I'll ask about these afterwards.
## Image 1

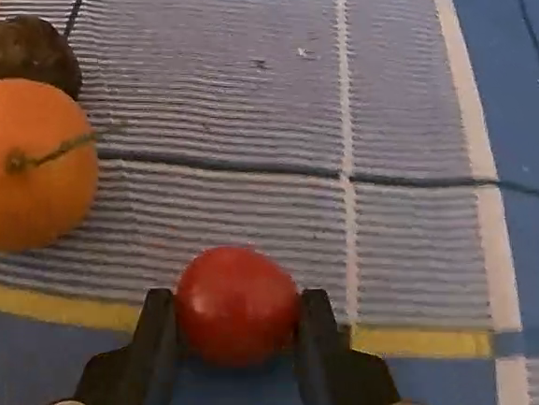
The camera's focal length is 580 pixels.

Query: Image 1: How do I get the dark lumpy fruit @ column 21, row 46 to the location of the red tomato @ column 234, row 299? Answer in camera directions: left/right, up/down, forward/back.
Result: right 2.4 inches / down 2.3 inches / back 1.8 inches
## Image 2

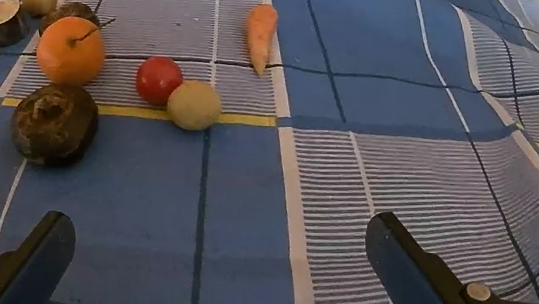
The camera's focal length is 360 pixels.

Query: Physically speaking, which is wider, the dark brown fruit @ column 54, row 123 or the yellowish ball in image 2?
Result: the dark brown fruit
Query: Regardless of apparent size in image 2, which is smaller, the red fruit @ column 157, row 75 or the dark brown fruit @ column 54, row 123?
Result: the red fruit
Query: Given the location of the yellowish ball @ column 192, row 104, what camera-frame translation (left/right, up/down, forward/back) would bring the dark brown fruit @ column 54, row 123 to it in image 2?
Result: right 2.5 inches / up 0.3 inches / forward 0.8 inches
